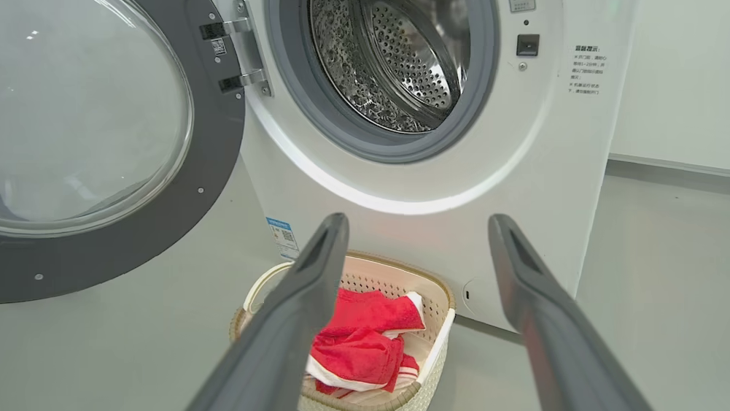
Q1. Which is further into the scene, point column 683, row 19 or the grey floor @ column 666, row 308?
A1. That would be point column 683, row 19.

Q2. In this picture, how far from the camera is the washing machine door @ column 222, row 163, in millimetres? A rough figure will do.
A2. It's 549 millimeters away.

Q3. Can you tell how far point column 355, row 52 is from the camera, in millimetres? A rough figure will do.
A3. I'd say 847 millimeters.

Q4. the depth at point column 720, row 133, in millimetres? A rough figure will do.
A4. The depth is 736 millimeters.

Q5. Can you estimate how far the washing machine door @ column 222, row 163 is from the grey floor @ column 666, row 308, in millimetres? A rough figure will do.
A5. 790 millimeters or so.

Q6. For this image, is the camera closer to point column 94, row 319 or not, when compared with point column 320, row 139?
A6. No

